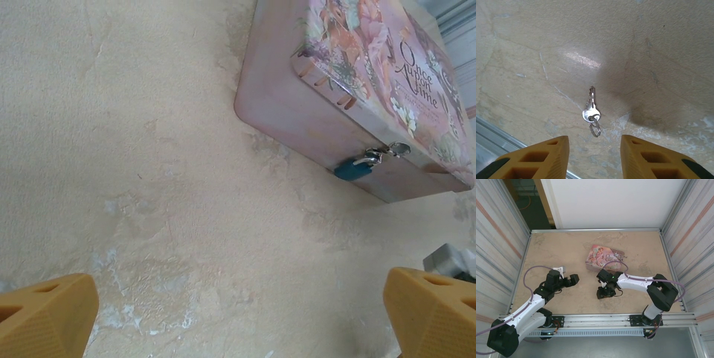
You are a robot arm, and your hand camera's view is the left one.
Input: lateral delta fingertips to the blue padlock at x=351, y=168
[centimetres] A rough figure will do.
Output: Right by 10 cm
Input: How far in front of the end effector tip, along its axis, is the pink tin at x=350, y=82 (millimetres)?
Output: About 141 mm
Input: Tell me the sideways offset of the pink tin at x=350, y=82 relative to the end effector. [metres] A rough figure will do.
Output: Right by 0.07 m
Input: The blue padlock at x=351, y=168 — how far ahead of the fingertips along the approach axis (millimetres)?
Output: About 177 mm
